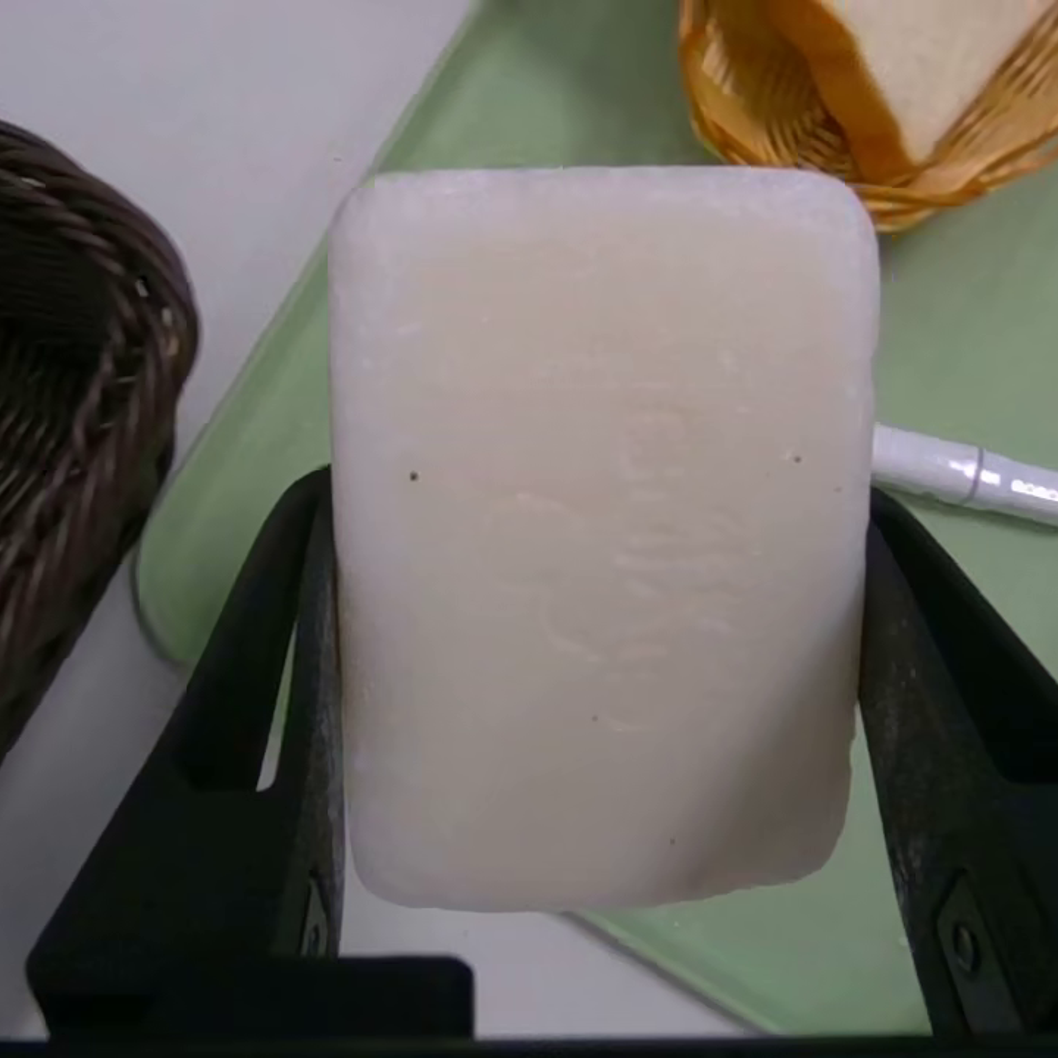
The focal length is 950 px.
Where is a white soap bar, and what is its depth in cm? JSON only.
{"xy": [604, 321], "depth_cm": 10.7}
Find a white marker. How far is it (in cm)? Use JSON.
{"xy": [949, 472], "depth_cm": 26.3}
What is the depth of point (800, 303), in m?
0.107
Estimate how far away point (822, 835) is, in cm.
11.9
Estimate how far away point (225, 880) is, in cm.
7.5
